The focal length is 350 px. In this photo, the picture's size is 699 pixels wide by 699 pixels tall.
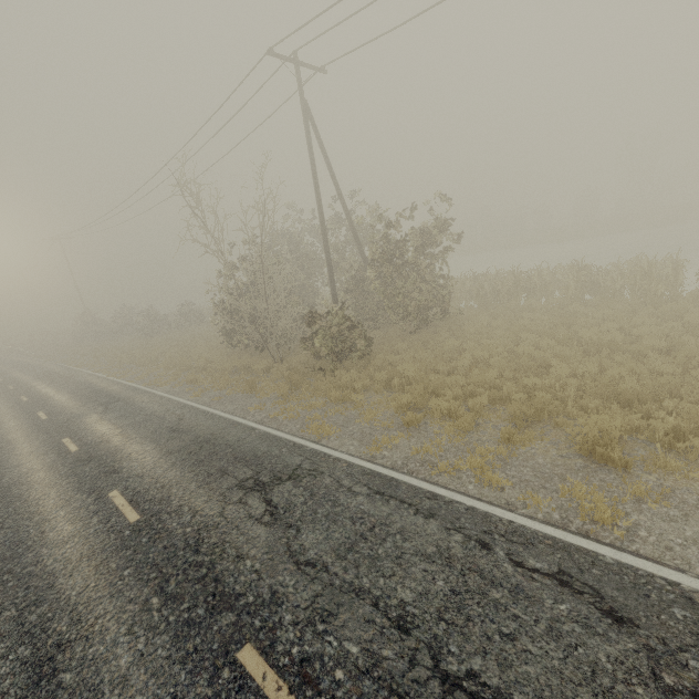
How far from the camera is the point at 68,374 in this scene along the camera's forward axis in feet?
78.4

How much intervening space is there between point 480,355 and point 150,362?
2044 centimetres

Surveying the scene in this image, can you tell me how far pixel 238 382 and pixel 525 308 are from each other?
13.0m

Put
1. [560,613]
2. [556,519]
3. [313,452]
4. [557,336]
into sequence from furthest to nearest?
[557,336], [313,452], [556,519], [560,613]

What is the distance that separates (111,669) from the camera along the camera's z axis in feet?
14.3

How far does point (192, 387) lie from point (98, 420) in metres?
3.57

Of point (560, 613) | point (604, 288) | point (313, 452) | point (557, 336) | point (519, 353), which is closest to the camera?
point (560, 613)

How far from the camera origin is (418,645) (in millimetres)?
3915

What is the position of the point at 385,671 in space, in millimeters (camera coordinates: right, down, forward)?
(378, 3394, 3738)

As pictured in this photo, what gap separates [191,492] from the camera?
759 centimetres

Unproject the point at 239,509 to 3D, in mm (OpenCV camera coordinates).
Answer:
(-2097, 3043, 6752)

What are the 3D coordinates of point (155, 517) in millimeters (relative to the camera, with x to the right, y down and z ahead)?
(-3853, 3324, 7034)

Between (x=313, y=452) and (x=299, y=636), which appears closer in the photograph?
(x=299, y=636)

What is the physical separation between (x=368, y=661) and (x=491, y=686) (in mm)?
1246

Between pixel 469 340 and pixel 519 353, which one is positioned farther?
pixel 469 340

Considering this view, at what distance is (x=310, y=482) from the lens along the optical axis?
282 inches

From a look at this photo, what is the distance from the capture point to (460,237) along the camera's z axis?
15820 mm

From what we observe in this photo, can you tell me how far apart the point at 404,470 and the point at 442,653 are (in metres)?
3.48

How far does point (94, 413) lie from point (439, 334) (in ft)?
47.0

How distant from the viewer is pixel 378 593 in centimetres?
458

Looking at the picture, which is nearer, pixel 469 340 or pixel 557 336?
pixel 557 336

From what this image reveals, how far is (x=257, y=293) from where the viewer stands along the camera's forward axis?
1819 centimetres

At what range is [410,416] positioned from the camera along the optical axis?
28.9 feet
